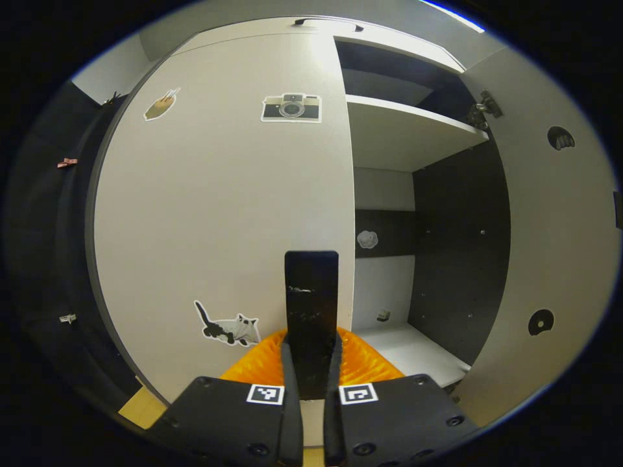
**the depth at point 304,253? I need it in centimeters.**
11.1

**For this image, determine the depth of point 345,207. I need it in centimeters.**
14.8

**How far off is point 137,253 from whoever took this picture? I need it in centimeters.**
13.0

